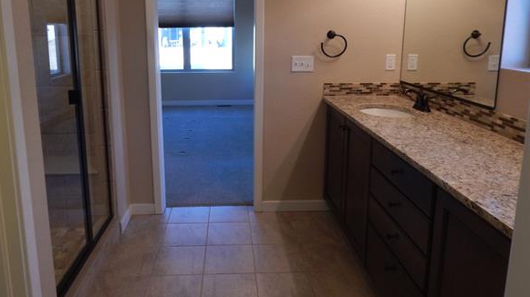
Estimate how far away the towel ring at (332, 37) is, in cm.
281.2
